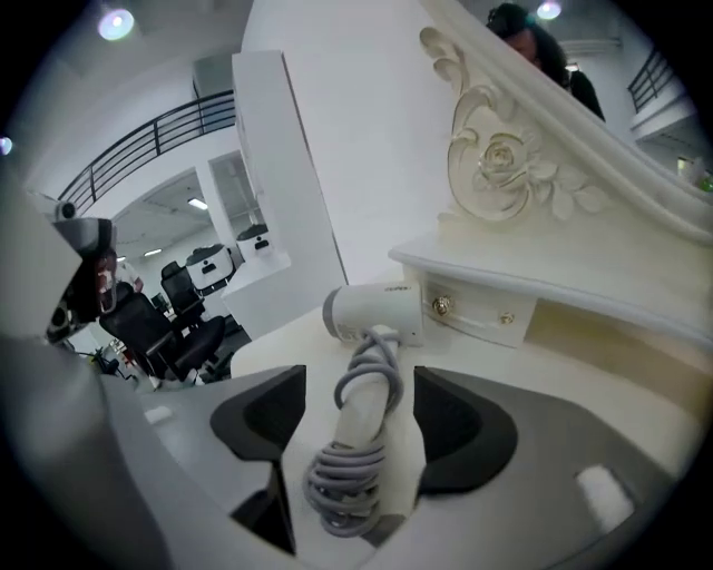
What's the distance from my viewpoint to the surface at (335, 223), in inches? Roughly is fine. 30 in
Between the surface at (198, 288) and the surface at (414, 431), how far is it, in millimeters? 2408 mm
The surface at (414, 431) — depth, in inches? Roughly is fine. 4 in
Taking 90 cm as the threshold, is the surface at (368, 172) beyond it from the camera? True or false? False
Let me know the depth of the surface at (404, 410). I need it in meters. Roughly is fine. 0.13 m
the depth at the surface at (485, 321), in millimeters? 147 mm
